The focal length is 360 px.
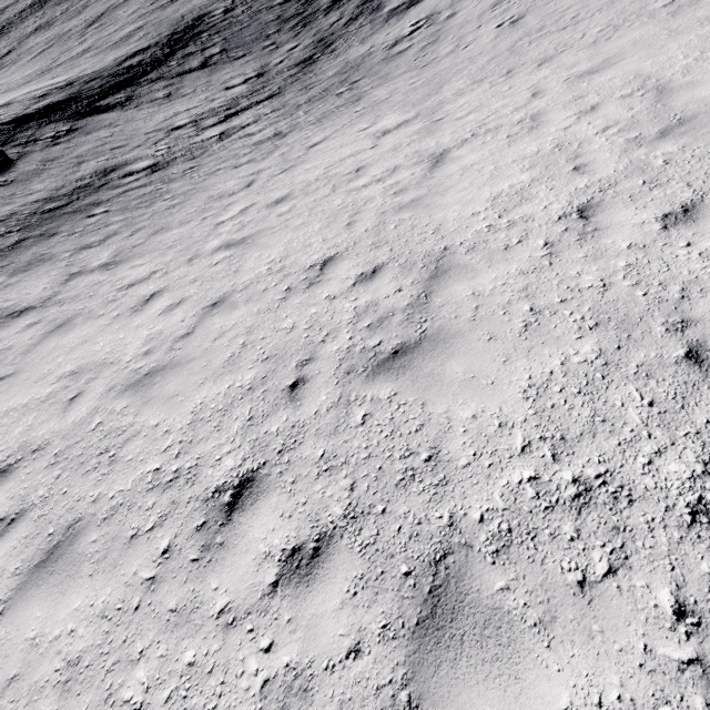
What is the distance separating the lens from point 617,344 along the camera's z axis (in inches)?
140

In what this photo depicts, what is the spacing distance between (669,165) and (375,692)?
7251 mm

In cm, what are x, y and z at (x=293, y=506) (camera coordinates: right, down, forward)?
(-60, 148, 346)

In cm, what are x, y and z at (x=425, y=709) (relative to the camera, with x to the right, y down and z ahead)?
(45, 227, 227)

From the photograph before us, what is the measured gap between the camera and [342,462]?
364 centimetres

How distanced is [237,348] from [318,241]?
9.88ft

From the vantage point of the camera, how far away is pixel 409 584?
276cm

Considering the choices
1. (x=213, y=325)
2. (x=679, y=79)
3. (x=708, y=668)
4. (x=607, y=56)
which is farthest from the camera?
(x=607, y=56)

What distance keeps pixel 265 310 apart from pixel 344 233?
239cm

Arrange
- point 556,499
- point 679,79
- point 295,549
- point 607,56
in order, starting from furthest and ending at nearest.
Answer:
point 607,56 > point 679,79 > point 295,549 > point 556,499

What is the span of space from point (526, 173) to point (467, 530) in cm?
630

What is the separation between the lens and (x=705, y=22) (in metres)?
7.70

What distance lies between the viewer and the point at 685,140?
543 centimetres

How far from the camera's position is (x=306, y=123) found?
46.2ft

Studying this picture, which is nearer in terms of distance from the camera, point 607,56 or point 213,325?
point 213,325

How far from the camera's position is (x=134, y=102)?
2225cm

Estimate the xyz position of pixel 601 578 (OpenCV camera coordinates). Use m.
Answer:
(1.68, 1.52, 2.42)

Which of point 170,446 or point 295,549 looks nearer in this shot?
point 295,549

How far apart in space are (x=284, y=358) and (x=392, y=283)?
202 cm

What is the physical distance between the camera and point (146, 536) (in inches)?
145

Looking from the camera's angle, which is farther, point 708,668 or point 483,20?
point 483,20

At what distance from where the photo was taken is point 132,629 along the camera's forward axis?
3102 mm

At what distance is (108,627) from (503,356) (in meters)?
4.61
